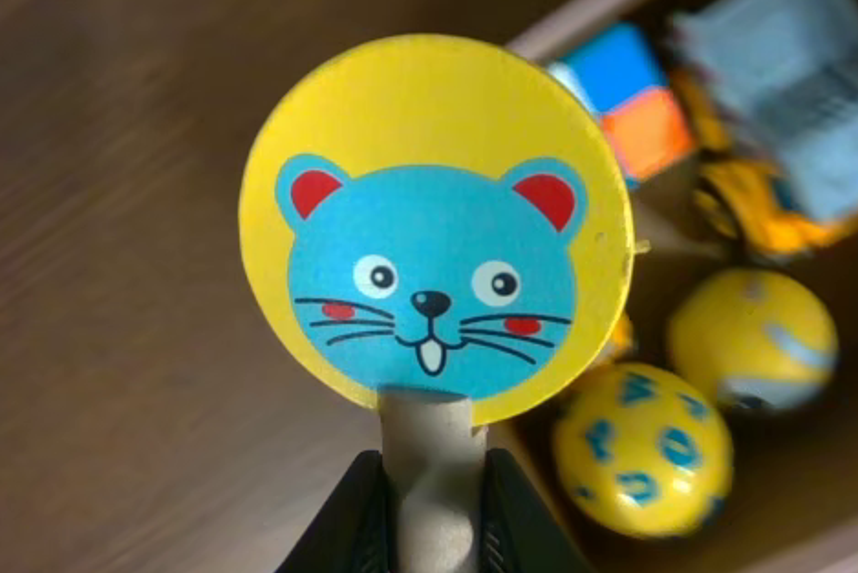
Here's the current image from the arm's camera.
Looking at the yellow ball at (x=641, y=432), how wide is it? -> 61 mm
